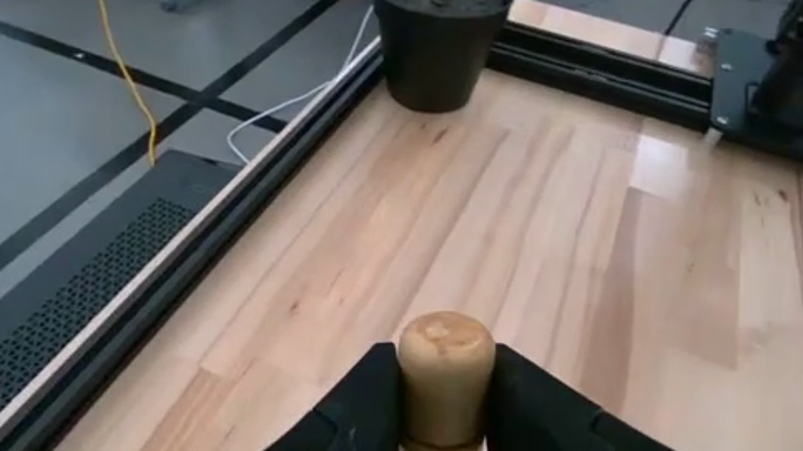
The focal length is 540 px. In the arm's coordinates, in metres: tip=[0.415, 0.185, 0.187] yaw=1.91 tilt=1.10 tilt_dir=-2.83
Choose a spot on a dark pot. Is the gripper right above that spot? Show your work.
Dark pot: at (431, 34)
Where the gripper would land: (443, 373)
Offset right in the picture ≈ 0.024 m (as if seen from straight overhead; perspective puts the point's pixel left of the landing spot)
Offset up in the picture ≈ 0.375 m
Picture right, in the arm's axes = (cos(yaw), sin(yaw)) = (cos(1.91), sin(1.91)) = (-0.333, 0.943)
Picture up, in the arm's axes = (-sin(yaw), cos(yaw)) = (-0.943, -0.333)
Move = offset right · picture right + offset up · picture up = 0.024 · (-0.333, 0.943) + 0.375 · (-0.943, -0.333) = (-0.362, -0.102) m
Target = tip + move = (0.415, 0.185) + (-0.362, -0.102) = (0.053, 0.083) m
Length of the move = √((-0.362)² + (-0.102)²) = 0.376 m
Lined up (within 0.02 m)? 0.376 ≥ 0.02, so no
